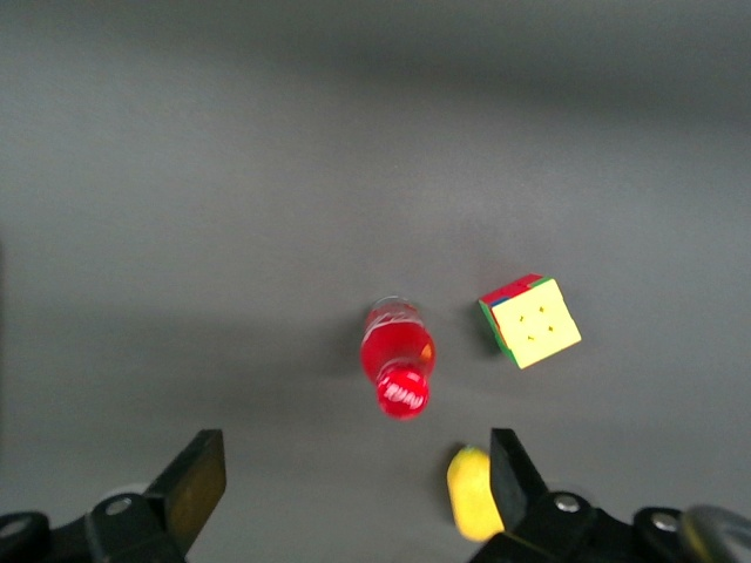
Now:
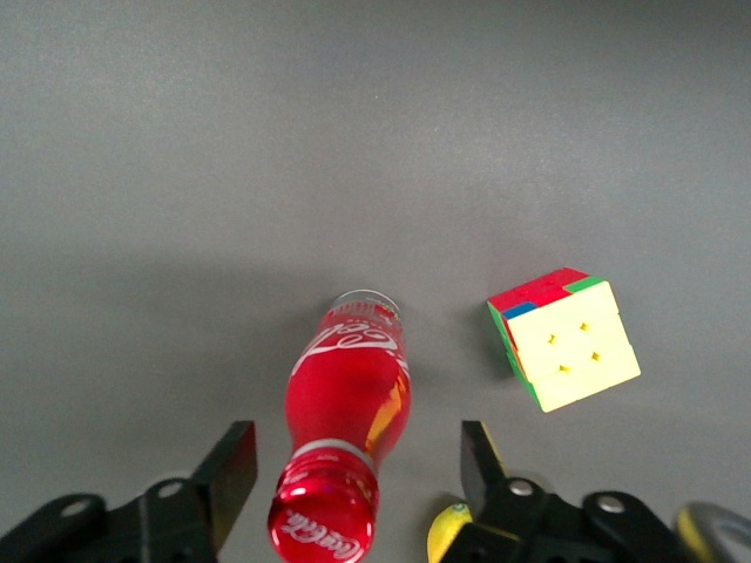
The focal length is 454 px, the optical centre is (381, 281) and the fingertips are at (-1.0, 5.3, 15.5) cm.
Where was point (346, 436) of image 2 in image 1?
[408, 355]
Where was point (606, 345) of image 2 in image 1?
[557, 321]
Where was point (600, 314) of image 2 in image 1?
[551, 301]
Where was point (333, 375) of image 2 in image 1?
[392, 336]
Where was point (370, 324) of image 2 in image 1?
[405, 313]
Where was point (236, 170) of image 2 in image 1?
[301, 220]
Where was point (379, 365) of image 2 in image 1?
[417, 330]
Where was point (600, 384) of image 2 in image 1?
[555, 347]
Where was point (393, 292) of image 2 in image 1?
[413, 297]
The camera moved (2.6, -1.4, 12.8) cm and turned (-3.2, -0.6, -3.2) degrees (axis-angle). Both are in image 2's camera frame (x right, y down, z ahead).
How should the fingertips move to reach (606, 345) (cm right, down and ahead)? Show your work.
Same point in image 1: (557, 321)
Lens distortion: small
Corrected for the turn = (557, 321) rotated by (3.2, 0.6, 3.2) degrees = (560, 306)
Parallax in x = 560 - 606 = -46 px
Pixels from centre = 560 - 381 = 179 px
Depth = (focal length × move right - pixels from centre × move ahead) / parallax = (454 × 2.6 - 179 × 12.8) / (-46) = (1180.4 - 2291.2) / (-46) = -1110.8 / (-46) = 24.1 cm
Right of the camera ≈ 12.1 cm
Down from the camera ≈ 3.4 cm
From the fingertips = (right, down, depth) - fingertips = (12.1, 3.4, 24.1) - (-1.0, 5.3, 15.5) = (13.1, -1.9, 8.6) cm
Between the fingers? no
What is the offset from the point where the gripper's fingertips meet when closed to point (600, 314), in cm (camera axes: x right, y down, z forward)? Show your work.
Same point in image 1: (551, 301)
Lens distortion: small
Corrected for the turn = (551, 301) rotated by (3.2, 0.6, 3.2) degrees = (556, 285)
Parallax in x = 556 - 600 = -44 px
Pixels from centre = 556 - 381 = 175 px
Depth = (focal length × move right - pixels from centre × move ahead) / parallax = (454 × 2.6 - 175 × 12.8) / (-44) = (1180.4 - 2240) / (-44) = -1059.6 / (-44) = 24.1 cm
Right of the camera = (x - centre x) × depth / focal length = (600 - 381) × 24.1 / 454 = 11.6 cm
Down from the camera = (y - centre y) × depth / focal length = (314 - 281) × 24.1 / 454 = 1.8 cm
From the fingertips = (right, down, depth) - fingertips = (11.6, 1.8, 24.1) - (-1.0, 5.3, 15.5) = (12.6, -3.5, 8.6) cm
Between the fingers? no
